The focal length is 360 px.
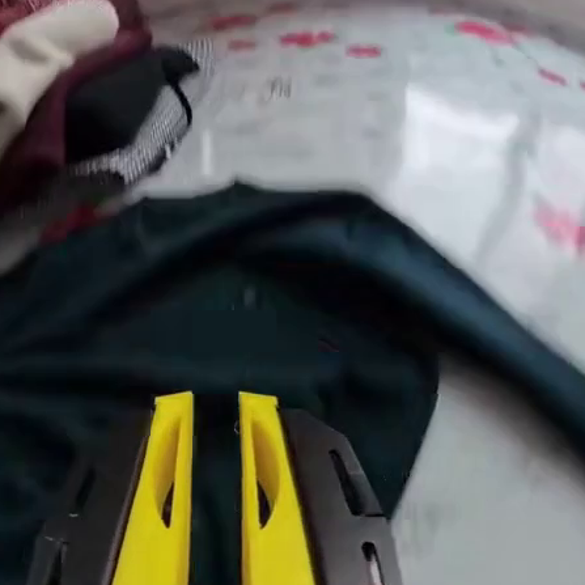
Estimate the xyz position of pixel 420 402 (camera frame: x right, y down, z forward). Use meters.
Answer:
(0.091, 0.070, 0.244)

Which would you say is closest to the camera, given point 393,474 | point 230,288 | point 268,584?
point 268,584

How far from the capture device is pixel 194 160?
48.8cm

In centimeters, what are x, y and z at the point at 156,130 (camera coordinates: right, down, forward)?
(-18.0, -24.6, 50.3)

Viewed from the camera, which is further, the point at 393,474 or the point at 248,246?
the point at 248,246

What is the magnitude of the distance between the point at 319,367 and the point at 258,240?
0.14m

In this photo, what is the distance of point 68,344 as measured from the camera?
29.6 centimetres

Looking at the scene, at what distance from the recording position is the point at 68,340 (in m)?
0.30

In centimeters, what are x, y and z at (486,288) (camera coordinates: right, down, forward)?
(17.0, -1.2, 31.5)

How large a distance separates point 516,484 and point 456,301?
0.469ft

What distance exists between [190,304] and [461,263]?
24.6 cm

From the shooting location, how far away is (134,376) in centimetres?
26.4

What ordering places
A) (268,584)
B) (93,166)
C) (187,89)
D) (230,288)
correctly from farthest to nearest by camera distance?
1. (187,89)
2. (93,166)
3. (230,288)
4. (268,584)

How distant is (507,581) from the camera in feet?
0.56

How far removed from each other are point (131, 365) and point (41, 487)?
0.413 ft

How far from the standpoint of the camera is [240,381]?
0.834ft

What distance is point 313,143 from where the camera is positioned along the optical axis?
0.48m

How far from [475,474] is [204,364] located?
0.21m

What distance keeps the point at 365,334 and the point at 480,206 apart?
22.3cm

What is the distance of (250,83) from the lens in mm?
639

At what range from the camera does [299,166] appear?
1.462 feet

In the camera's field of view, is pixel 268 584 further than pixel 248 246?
No

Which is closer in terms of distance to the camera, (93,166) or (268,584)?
(268,584)
